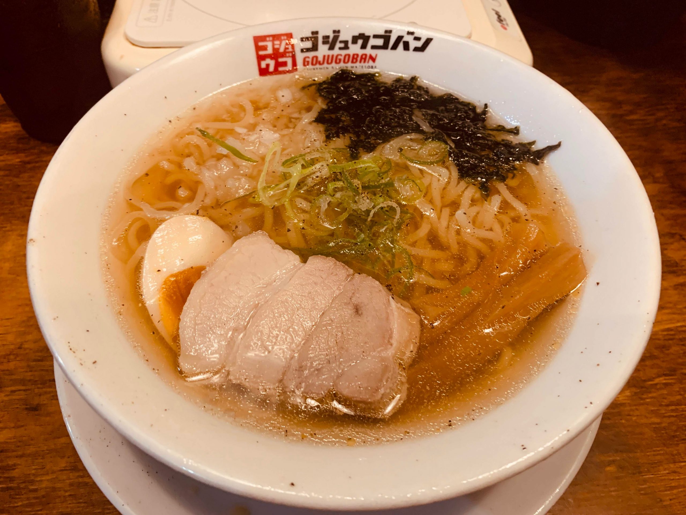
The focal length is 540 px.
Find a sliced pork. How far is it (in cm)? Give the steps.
Position in the image: (298, 328)
Opposite edges: (189, 297), (409, 361)
Size in the image = sqrt((409 - 189)^2 + (361 - 297)^2) = 229 px
True size ≈ 8.0 cm
Distance from the camera = focal length * true size / size in the image = 540 * 8.0 / 229 = 18.9 cm
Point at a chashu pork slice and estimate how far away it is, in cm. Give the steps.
Position in the image: (357, 351)
Opposite edges: (320, 397), (394, 300)
Size in the image = sqrt((394 - 320)^2 + (397 - 300)^2) = 122 px
True size ≈ 4.2 cm
Distance from the camera = focal length * true size / size in the image = 540 * 4.2 / 122 = 18.6 cm
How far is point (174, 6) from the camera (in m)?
0.290
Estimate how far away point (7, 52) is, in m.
0.253
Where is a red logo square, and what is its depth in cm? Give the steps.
Position in the image: (275, 53)
Opposite edges: (259, 36), (291, 72)
Size in the image = sqrt((291 - 259)^2 + (72 - 36)^2) = 48 px
True size ≈ 2.3 cm
Distance from the camera = focal length * true size / size in the image = 540 * 2.3 / 48 = 25.9 cm
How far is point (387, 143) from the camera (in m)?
0.259
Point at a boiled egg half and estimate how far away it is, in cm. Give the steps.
Position in the image: (178, 267)
Opposite edges: (154, 323), (200, 216)
Size in the image = sqrt((200 - 154)^2 + (323 - 216)^2) = 116 px
True size ≈ 4.5 cm
Distance from the camera = focal length * true size / size in the image = 540 * 4.5 / 116 = 20.9 cm
